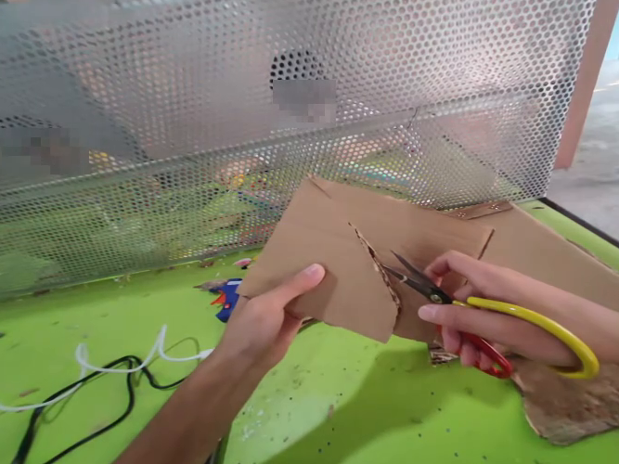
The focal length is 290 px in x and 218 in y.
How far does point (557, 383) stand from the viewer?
24.7cm

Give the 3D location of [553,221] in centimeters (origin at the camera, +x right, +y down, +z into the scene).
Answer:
(44.4, -2.7, 45.1)

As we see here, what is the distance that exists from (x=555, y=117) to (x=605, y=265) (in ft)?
1.067

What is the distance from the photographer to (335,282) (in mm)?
250

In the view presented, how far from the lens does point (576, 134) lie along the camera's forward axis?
179.5 cm

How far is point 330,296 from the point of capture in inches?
9.79

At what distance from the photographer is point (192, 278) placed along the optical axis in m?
0.702

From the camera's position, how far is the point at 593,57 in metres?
1.337

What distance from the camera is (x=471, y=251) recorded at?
231mm

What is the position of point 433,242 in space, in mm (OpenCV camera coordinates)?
(108, 12, 238)

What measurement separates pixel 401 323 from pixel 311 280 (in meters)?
0.094

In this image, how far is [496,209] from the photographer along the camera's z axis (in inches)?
20.46

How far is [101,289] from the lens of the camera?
0.764 meters

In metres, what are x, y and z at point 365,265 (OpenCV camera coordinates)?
(0.048, 0.038, 0.244)
